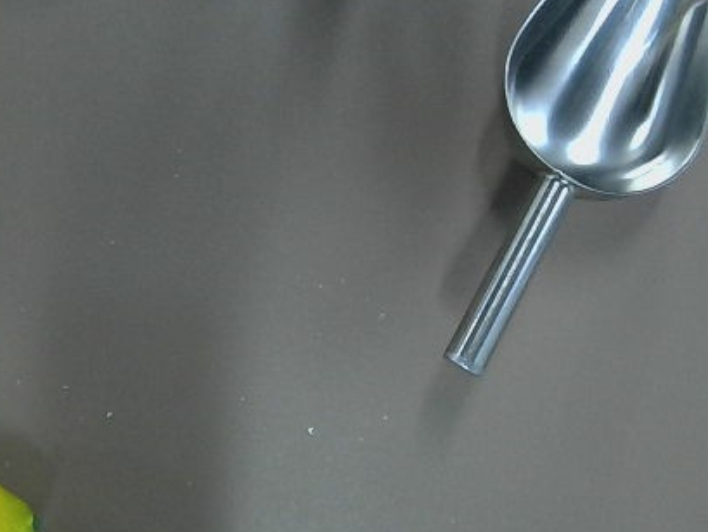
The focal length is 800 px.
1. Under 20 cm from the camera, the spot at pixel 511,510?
no
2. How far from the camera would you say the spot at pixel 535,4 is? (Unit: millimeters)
I'd estimate 399 mm.
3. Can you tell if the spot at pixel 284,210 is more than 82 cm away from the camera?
no
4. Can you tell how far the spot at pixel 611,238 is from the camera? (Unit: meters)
About 0.403 m from the camera.
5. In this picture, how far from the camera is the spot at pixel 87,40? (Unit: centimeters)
That's 39.0 cm.
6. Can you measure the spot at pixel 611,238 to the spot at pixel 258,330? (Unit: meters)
Approximately 0.183 m.
